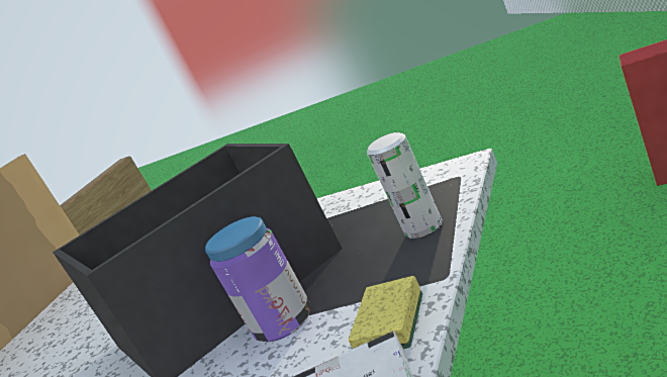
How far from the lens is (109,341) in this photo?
1.03m

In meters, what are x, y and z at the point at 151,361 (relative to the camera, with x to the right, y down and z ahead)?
(-0.219, 0.207, 0.817)

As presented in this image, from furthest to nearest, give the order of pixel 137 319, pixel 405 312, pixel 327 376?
pixel 137 319
pixel 405 312
pixel 327 376

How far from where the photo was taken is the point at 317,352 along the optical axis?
0.75m

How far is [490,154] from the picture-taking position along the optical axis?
103.1cm

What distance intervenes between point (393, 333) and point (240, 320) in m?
0.29

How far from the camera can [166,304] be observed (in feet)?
2.70

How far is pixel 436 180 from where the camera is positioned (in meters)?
1.03

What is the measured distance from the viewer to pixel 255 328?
0.80m

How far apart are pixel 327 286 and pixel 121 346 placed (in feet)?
1.00

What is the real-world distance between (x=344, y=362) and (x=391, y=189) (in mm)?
271

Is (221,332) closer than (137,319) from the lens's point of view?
No

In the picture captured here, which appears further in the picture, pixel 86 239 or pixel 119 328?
pixel 86 239

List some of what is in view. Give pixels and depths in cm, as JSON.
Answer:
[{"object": "can", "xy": [404, 185], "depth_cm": 84.6}, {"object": "jar", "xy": [259, 279], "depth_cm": 77.3}, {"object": "sponge", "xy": [388, 312], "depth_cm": 70.3}]

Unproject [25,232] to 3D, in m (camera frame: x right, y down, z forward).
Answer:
(-0.589, 0.085, 1.312)

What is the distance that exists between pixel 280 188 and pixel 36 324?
632 mm

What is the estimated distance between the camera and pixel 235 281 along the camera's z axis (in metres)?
0.77

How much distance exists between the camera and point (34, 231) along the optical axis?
52.38 inches
